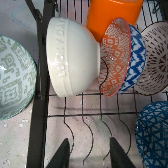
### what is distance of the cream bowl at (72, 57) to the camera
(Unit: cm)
11.2 cm

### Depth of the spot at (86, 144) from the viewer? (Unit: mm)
191 mm

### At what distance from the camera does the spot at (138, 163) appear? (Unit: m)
0.183 m

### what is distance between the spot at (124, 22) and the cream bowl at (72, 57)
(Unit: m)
0.086 m

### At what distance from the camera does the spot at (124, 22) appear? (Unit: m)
0.131 m

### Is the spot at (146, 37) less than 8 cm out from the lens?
no

